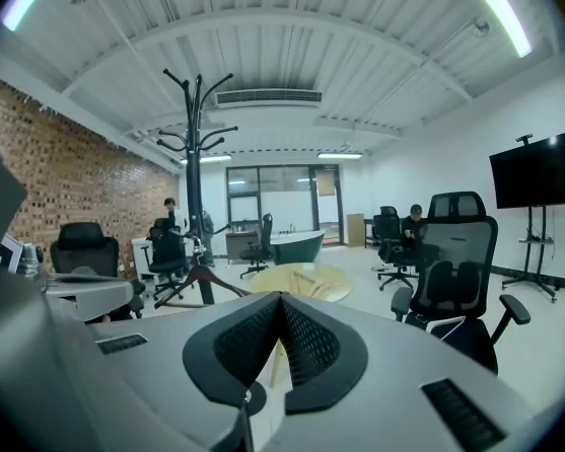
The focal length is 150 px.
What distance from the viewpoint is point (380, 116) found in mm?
2988

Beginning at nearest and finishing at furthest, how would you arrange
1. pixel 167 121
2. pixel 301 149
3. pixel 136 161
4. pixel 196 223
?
pixel 196 223 < pixel 167 121 < pixel 136 161 < pixel 301 149

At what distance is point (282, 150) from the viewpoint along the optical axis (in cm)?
528.0

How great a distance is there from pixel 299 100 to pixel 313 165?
3955mm

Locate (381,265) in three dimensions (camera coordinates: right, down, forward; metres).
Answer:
(2.445, 0.988, 3.480)

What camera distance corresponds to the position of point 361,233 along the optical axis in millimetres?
5563

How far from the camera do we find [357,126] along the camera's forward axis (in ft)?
11.134

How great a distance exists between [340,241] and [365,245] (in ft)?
3.310

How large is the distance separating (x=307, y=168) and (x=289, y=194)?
1.292m

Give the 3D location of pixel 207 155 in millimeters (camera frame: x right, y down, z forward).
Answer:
(-2616, -2437, 4803)

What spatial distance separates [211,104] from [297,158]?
3.771 m

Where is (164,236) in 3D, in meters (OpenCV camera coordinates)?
(-2.432, 0.254, 2.784)

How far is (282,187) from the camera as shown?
5.886m

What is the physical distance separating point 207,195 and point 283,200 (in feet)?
9.477

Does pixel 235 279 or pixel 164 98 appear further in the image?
pixel 235 279

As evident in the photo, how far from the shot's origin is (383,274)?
261.8 centimetres

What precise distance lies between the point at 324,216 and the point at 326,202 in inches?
22.41

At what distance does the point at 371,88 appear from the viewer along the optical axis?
2.121 metres

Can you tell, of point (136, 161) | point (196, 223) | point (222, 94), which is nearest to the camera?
point (196, 223)

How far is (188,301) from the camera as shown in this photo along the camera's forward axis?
7.671ft

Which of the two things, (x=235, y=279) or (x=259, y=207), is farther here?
(x=259, y=207)

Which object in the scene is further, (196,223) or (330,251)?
(330,251)

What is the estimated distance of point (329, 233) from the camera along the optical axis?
19.958 ft
